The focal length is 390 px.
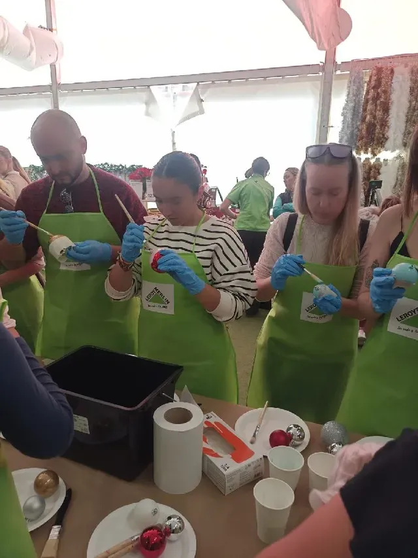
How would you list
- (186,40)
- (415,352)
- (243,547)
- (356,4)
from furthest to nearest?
(186,40), (356,4), (415,352), (243,547)

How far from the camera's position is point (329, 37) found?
12.2 feet

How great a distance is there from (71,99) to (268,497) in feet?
22.0

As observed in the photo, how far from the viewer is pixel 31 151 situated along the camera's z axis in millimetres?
7035

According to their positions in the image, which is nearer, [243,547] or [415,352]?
[243,547]

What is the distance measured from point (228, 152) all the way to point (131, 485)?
6.13 meters

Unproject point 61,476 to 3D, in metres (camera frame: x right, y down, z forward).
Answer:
(-0.40, 0.53, 1.06)

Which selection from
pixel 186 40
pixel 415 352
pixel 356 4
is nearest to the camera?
pixel 415 352

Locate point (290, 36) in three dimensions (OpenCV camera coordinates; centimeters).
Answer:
(102, -305, 495)

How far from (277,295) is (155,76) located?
15.8ft

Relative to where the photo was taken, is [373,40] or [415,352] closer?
[415,352]

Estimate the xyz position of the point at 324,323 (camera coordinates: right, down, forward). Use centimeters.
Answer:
(51, 20, 175)

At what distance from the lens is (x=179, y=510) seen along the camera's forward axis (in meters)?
0.96

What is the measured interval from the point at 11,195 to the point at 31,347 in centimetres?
141

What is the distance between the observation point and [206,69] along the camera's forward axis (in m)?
5.45

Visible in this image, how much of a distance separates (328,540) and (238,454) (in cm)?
63

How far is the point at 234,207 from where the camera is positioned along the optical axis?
6781 millimetres

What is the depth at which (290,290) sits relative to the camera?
1781 millimetres

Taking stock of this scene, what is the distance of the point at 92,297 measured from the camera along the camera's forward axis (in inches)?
75.9

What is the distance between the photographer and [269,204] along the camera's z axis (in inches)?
209

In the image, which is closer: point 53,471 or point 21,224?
point 53,471

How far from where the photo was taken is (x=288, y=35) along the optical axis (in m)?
4.95

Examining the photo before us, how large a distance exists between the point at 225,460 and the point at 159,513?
21 centimetres
